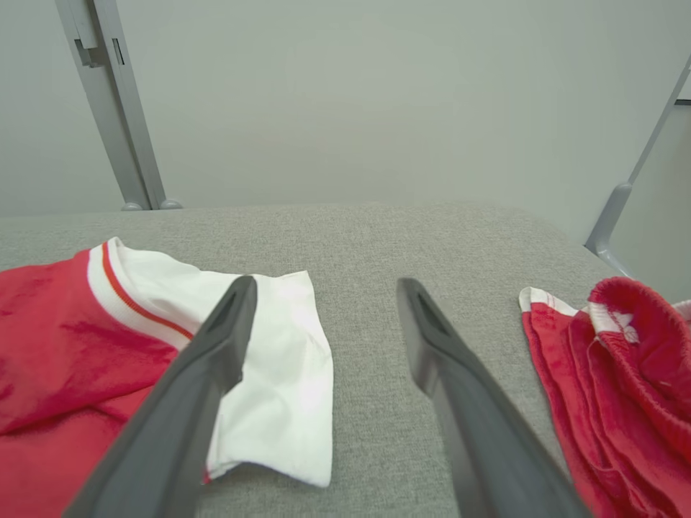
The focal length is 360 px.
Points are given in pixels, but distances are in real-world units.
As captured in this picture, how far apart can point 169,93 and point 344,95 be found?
27.9 cm

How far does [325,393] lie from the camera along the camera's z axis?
0.180 meters

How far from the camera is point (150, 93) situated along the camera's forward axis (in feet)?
1.717

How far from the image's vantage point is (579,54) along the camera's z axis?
0.621 meters

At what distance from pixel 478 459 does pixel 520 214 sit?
386mm

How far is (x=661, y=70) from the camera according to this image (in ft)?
2.182

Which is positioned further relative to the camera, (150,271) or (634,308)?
(634,308)

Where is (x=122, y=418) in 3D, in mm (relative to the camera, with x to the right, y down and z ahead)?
(-103, 74, 154)

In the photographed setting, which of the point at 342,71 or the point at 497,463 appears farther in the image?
the point at 342,71

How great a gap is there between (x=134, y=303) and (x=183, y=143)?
50.4 cm

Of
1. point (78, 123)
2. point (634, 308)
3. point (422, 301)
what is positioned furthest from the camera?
point (78, 123)

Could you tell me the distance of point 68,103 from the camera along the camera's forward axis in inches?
19.96

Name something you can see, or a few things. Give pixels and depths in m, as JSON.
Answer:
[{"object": "gathered waistband", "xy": [666, 380], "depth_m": 0.178}, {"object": "white sleeve", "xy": [278, 344], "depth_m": 0.187}]

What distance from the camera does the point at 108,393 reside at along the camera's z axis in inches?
6.09

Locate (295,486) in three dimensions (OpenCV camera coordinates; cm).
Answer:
(-2.2, 9.8, 15.1)

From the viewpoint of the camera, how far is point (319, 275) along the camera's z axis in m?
0.266

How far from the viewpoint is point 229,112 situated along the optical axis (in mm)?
564

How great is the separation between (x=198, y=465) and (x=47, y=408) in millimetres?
130
